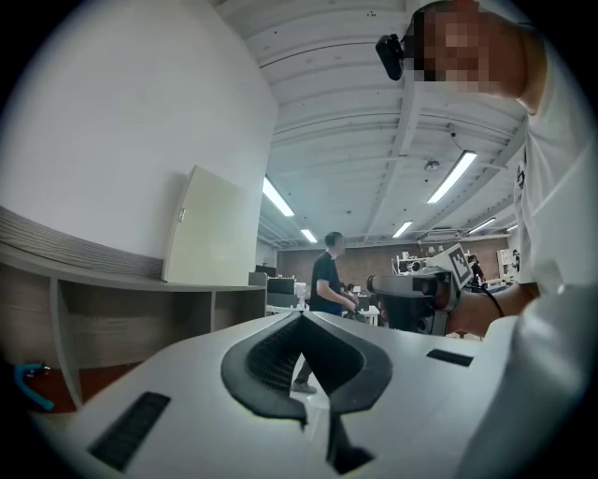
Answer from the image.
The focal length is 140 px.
Q1. Hey, which is nearer the camera, the spot at (306, 233) or the spot at (177, 201)?
[A] the spot at (177, 201) [B] the spot at (306, 233)
A1. [A] the spot at (177, 201)

Q2. how far away is the spot at (259, 137) from the camera in this shot
[A] 79 centimeters [B] 150 centimeters
A2. [A] 79 centimeters

Q3. Range to the spot at (234, 176)?
[A] 58 centimeters [B] 34 centimeters
A3. [A] 58 centimeters

Q4. What's the z-distance of the spot at (395, 125) from the camera?
[A] 58 centimeters [B] 28 centimeters [C] 121 centimeters
A4. [C] 121 centimeters

Q5. When you look at this picture and think about how far things are from the camera, which would you say is nearer, the spot at (200, 247) or the spot at (426, 198)?
[A] the spot at (200, 247) [B] the spot at (426, 198)
A5. [A] the spot at (200, 247)

